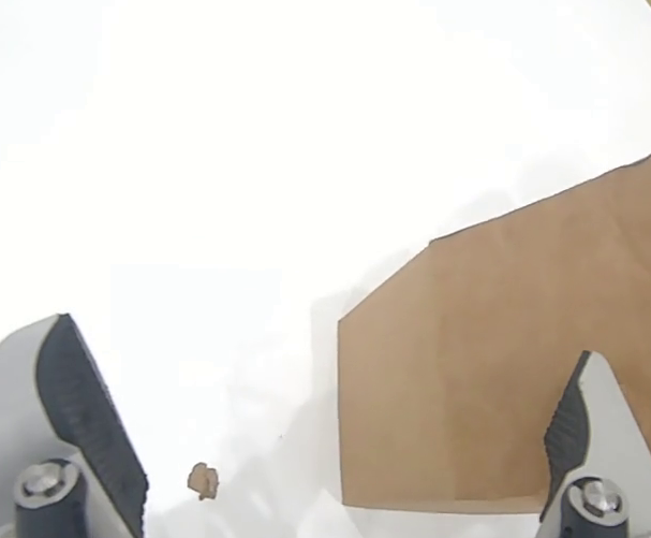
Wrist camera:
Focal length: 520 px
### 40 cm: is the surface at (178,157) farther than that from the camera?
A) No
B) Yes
A

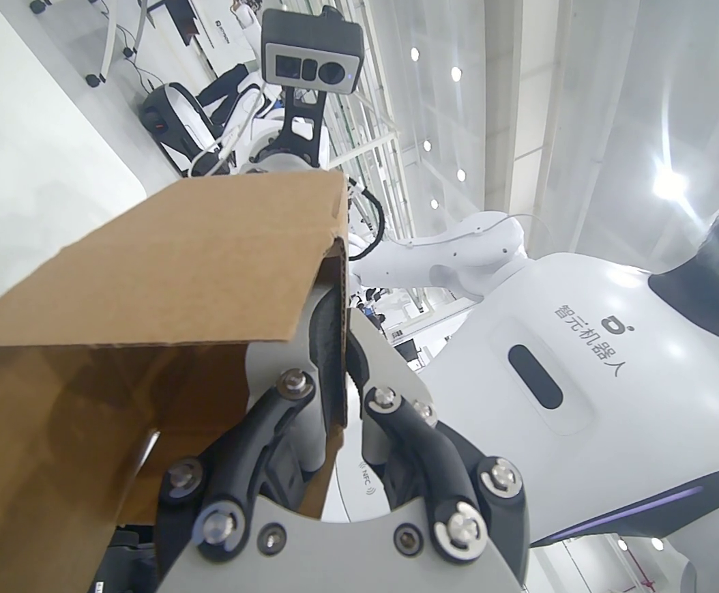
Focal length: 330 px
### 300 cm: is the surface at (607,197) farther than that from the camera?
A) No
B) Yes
B

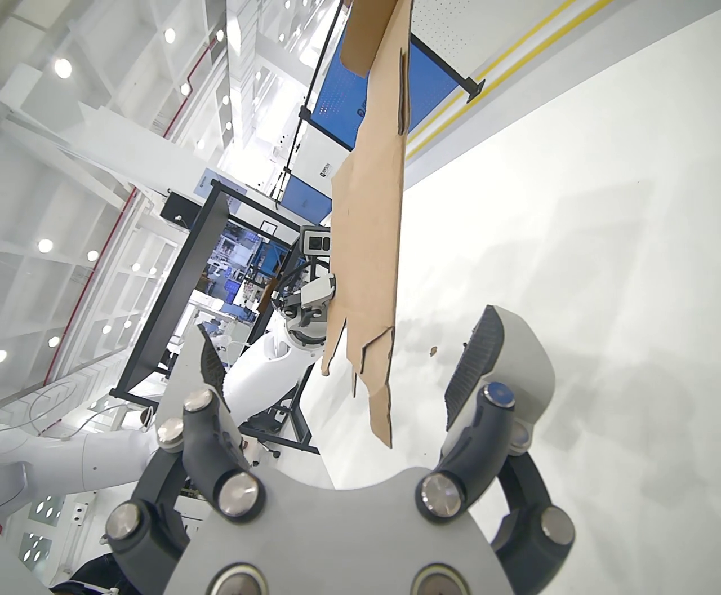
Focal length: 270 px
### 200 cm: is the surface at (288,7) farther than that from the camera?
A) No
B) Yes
B

